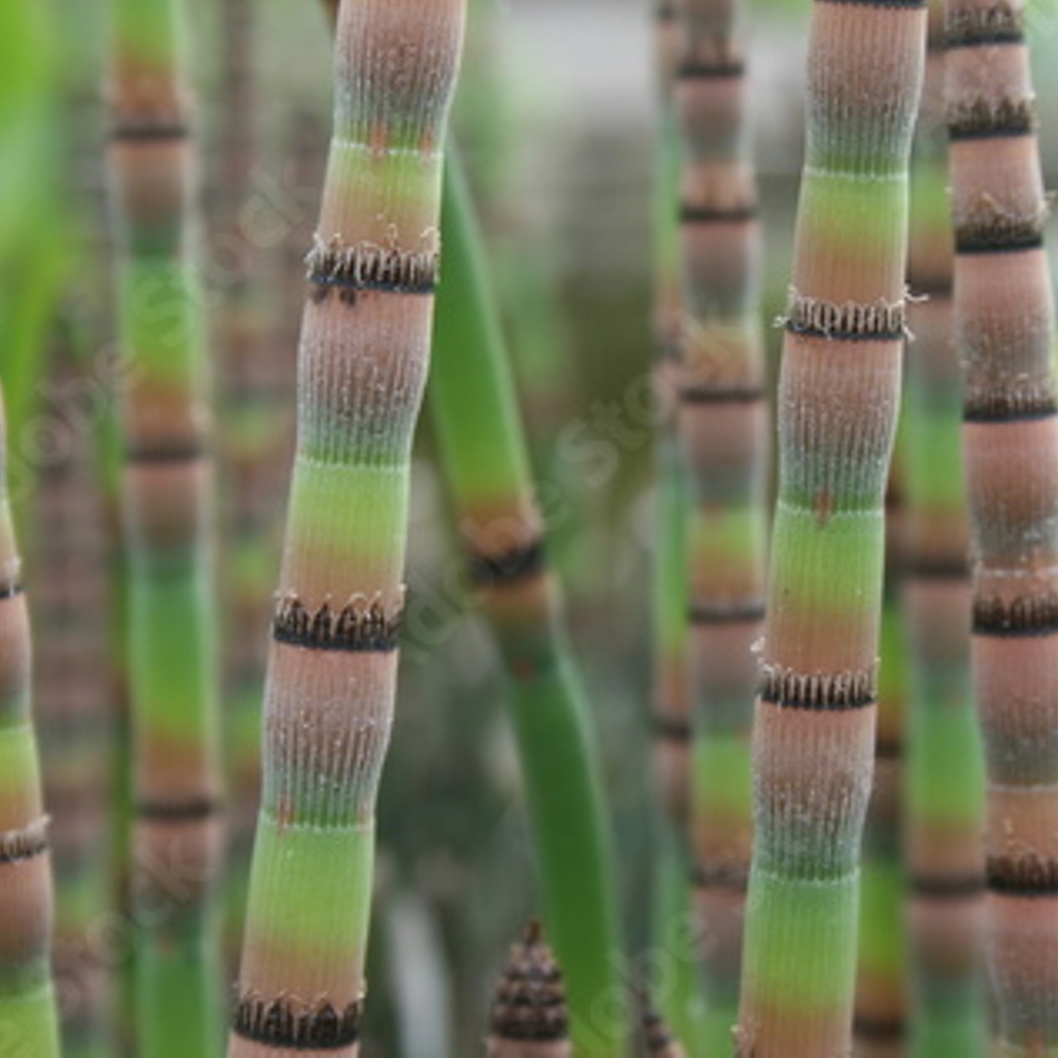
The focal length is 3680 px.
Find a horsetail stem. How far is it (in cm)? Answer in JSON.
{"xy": [75, 715], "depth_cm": 61.8}
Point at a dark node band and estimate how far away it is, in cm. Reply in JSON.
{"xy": [295, 1022], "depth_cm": 39.9}
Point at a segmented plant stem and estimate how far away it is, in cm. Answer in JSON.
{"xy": [942, 685], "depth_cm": 49.0}
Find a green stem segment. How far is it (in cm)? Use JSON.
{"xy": [525, 625], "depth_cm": 49.4}
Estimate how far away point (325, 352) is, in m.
0.391
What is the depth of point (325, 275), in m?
0.390
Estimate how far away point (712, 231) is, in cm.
50.4
